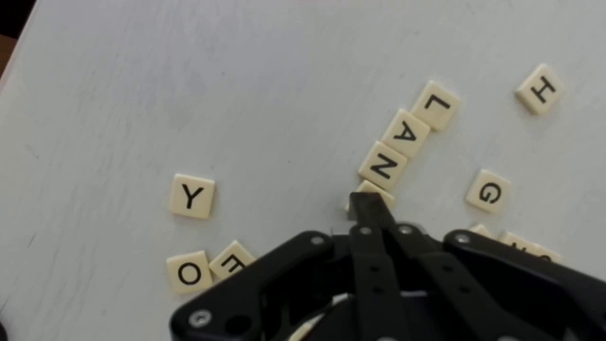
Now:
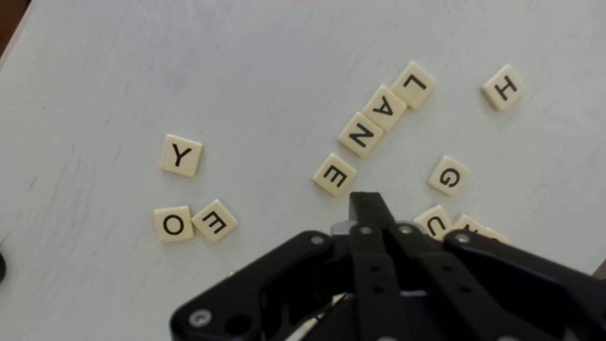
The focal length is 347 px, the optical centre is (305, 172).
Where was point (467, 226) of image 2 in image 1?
[513, 244]
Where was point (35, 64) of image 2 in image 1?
[26, 111]
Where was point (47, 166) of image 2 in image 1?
[45, 221]
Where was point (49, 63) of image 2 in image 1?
[41, 109]
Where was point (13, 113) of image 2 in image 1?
[4, 167]
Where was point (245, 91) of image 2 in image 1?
[258, 119]
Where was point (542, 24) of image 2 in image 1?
[576, 16]
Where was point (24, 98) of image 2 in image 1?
[16, 149]
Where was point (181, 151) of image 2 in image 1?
[192, 192]
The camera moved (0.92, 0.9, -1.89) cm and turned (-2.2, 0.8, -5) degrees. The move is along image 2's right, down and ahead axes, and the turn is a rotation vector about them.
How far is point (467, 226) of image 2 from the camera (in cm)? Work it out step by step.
Same point in image 1: (513, 244)
Lens distortion: small
Without the rotation = (513, 244) rotated by (2.2, -0.8, 5) degrees = (498, 247)
Disparity in x = 498 − 467 = 31 px
Pixels from centre = 498 − 305 = 193 px
Depth = (focal length × move right − pixels from centre × move ahead) / disparity = (347 × 0.92 − 193 × (-1.89)) / 31 = (319.24 − (-364.77)) / 31 = 684.01 / 31 = 22.1 cm
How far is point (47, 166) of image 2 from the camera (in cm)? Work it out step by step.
Same point in image 1: (45, 221)
Lens distortion: small
Without the rotation = (45, 221) rotated by (2.2, -0.8, 5) degrees = (36, 185)
Disparity in y = 185 − 166 = 19 px
Pixels from centre = 185 − 172 = 13 px
Depth = (focal length × move down − pixels from centre × move ahead) / disparity = (347 × 0.9 − 13 × (-1.89)) / 19 = (312.3 − (-24.57)) / 19 = 336.87 / 19 = 17.7 cm
